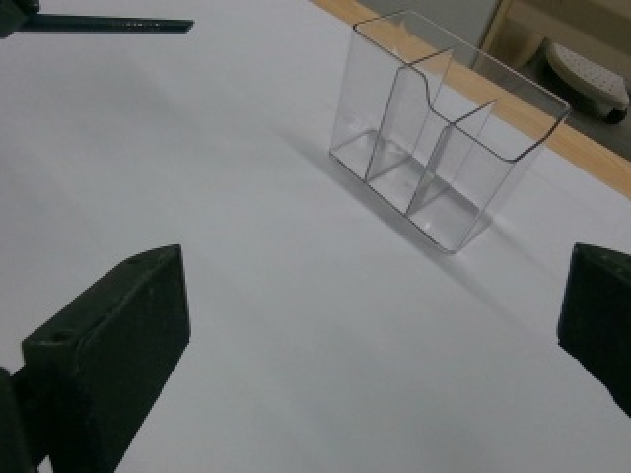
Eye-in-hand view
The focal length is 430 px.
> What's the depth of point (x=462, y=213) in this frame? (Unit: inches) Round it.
roughly 10 inches
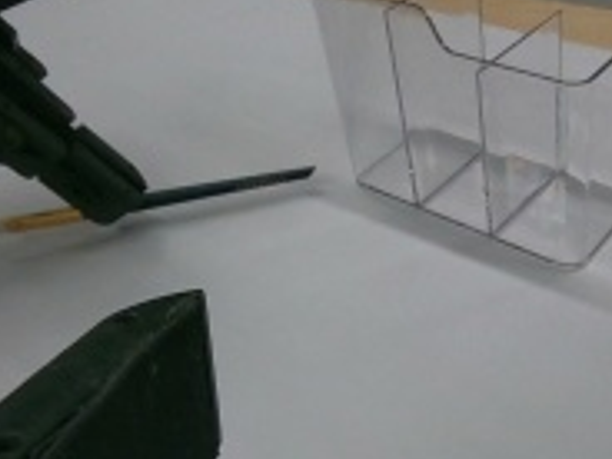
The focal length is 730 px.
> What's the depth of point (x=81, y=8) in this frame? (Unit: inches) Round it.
roughly 25 inches
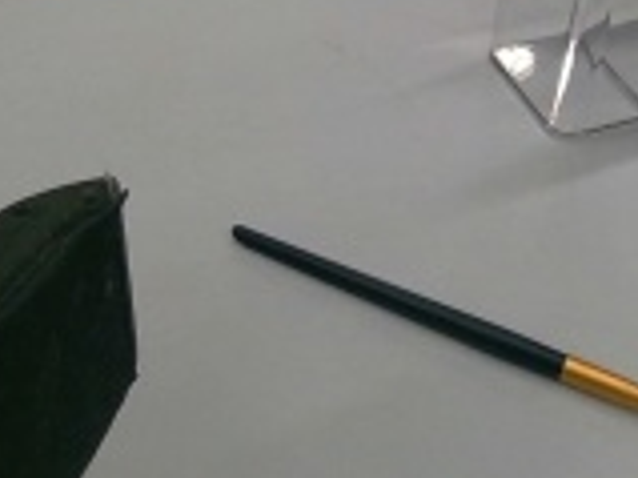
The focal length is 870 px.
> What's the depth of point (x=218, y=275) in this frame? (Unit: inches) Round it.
roughly 11 inches
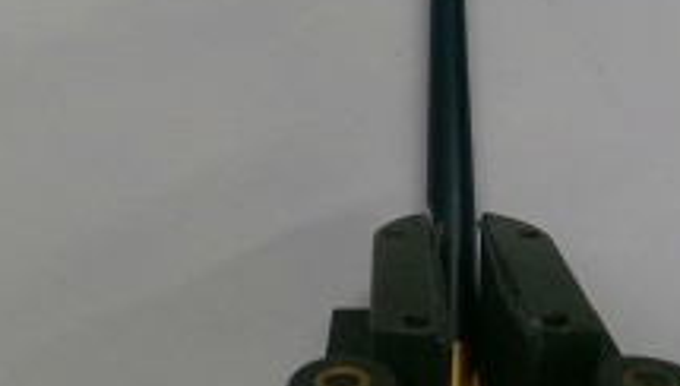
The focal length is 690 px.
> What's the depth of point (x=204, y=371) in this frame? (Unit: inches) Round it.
roughly 4 inches
